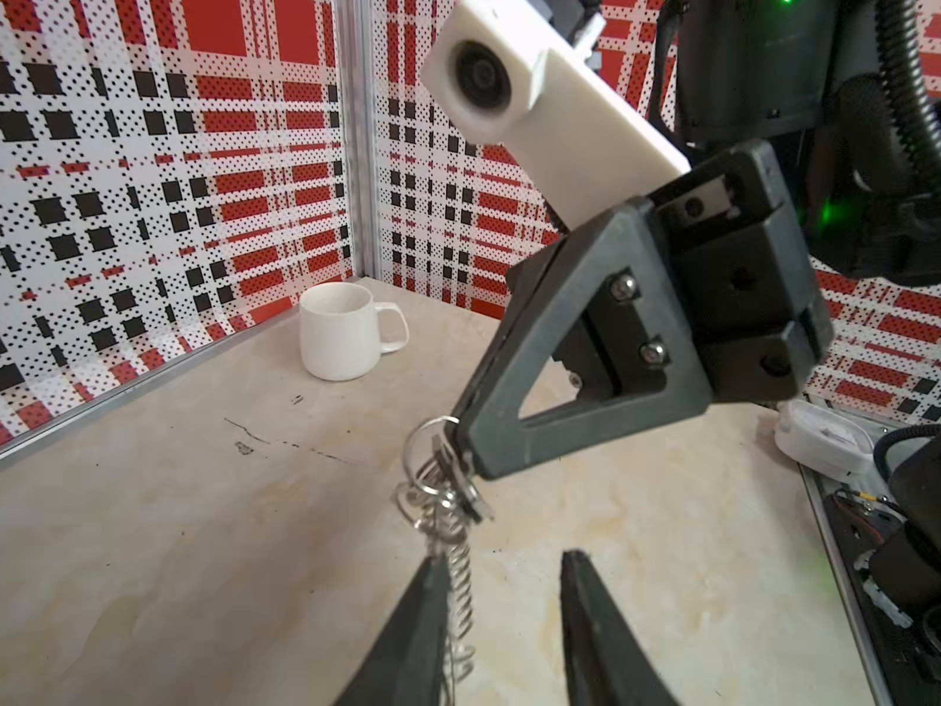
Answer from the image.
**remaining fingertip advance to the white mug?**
35.5 centimetres

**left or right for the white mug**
Left

